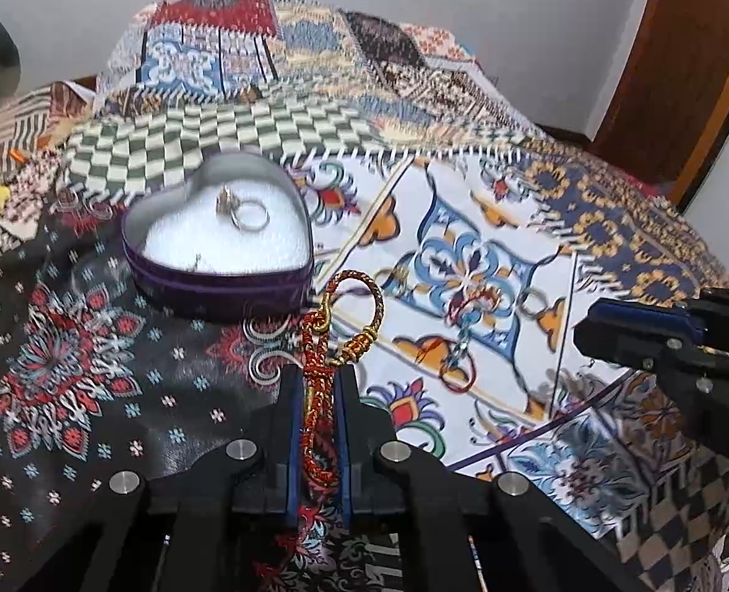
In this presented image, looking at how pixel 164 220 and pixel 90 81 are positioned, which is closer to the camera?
pixel 164 220

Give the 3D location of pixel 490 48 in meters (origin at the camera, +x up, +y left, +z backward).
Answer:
(1.146, -0.631, -1.450)

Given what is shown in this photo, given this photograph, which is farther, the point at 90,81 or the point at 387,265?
the point at 90,81

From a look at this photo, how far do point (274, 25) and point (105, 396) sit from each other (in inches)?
27.99

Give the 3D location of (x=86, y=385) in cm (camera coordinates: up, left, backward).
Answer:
(-4.2, 12.1, -13.2)

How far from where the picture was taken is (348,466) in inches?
3.08

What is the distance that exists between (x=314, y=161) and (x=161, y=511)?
0.22m

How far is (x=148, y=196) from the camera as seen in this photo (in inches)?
6.81

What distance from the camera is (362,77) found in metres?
0.56

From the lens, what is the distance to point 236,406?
15.3 centimetres

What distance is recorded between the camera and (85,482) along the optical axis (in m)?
0.11

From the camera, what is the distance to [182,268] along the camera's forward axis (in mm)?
153

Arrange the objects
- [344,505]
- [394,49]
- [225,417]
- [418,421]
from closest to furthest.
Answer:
[344,505]
[225,417]
[418,421]
[394,49]

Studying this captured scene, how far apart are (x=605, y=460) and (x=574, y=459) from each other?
0.02 meters

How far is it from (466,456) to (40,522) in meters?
0.20

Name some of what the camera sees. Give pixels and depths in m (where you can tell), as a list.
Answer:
- purple heart-shaped tin box (220, 279): 0.159 m
- red-gold braided cord bracelet (319, 378)

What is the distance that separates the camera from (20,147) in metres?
0.52

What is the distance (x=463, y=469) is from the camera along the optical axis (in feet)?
0.50
